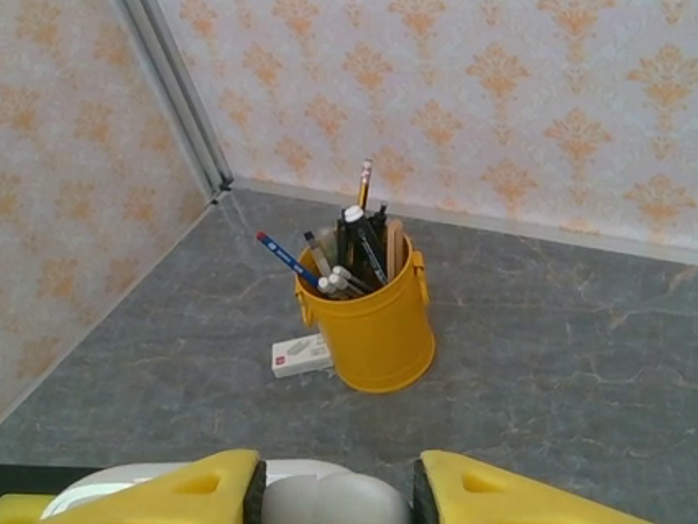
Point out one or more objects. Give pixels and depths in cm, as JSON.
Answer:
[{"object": "yellow pencil cup", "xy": [368, 319], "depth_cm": 49.3}]

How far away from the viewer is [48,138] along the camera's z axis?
70.6 cm

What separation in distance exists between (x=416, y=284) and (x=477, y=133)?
215mm

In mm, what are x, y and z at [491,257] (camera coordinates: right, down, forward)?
(142, -5, 640)

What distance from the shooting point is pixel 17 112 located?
2.199 ft

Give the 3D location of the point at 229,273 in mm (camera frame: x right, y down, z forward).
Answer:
(-136, 13, 727)

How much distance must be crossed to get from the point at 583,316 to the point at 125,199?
562mm

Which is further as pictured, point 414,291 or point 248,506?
point 414,291

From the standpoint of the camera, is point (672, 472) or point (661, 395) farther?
point (661, 395)

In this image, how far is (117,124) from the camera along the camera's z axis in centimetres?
77.6

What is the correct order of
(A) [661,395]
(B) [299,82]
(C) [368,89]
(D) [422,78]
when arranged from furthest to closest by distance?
(B) [299,82] → (C) [368,89] → (D) [422,78] → (A) [661,395]

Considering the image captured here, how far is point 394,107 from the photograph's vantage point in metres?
0.679

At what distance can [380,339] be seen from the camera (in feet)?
1.677

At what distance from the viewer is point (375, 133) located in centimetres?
71.9

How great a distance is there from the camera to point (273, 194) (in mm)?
832

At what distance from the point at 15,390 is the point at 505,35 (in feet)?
2.126

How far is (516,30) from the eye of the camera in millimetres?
549

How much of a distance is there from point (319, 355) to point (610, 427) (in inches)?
9.67
